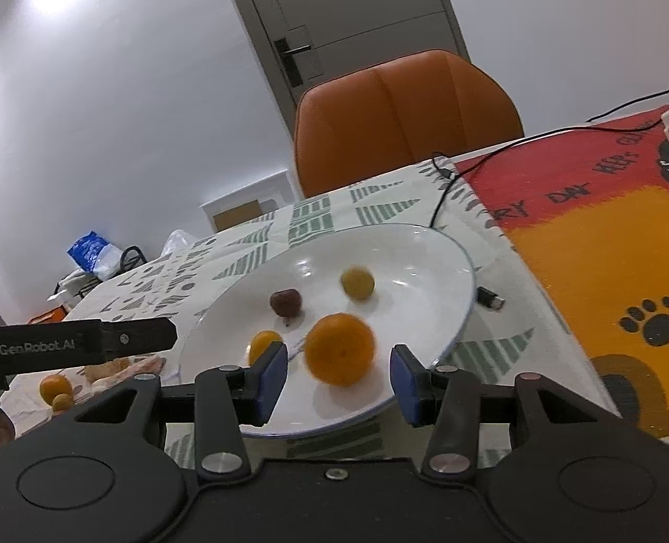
Q1. Which one is closer up, the red-and-orange mat at (601, 238) or the surface at (146, 36)?
(A) the red-and-orange mat at (601, 238) (B) the surface at (146, 36)
A1. (A) the red-and-orange mat at (601, 238)

Q2. Which one is closer up, the surface at (131, 337) or the surface at (532, 111)?
(A) the surface at (131, 337) (B) the surface at (532, 111)
A2. (A) the surface at (131, 337)

Q3. Which one is closer up, the surface at (163, 218) or the surface at (240, 33)?
(A) the surface at (163, 218) (B) the surface at (240, 33)
A3. (B) the surface at (240, 33)

Q4. Which one is closer up, the surface at (295, 18) or the surface at (485, 227)?
(A) the surface at (295, 18) (B) the surface at (485, 227)
A4. (B) the surface at (485, 227)

Q5. Measure how far the red-and-orange mat at (601, 238) and the surface at (485, 227) are from each other.
(A) 10 cm (B) 5 cm
A5. (A) 10 cm

Q6. From the surface at (131, 337), how far is the surface at (146, 36)?
(A) 40 cm (B) 110 cm (C) 184 cm (D) 66 cm
A6. (C) 184 cm

Q7. How long would a straight line from the surface at (163, 218) to the surface at (240, 33) be?
(A) 99 cm (B) 162 cm
A7. (A) 99 cm

Q8. Please estimate how far the surface at (532, 111) lies from the surface at (295, 18).
(A) 69 cm (B) 104 cm (C) 45 cm
A8. (B) 104 cm

